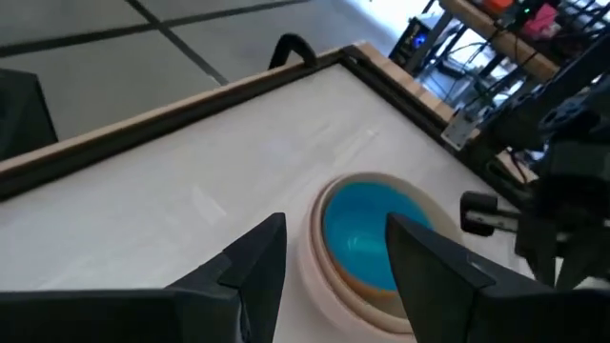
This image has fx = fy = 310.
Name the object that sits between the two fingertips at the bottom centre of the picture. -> A stack of round bowls
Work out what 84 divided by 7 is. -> 84 divided by 7 is 12.
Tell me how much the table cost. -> I can't tell what the table cost from a photo.
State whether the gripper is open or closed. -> It is open
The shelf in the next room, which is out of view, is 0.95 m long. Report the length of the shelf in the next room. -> The shelf in the next room is 0.95 m long.
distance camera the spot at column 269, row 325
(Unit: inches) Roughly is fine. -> It's roughly 3 inches from the lens.
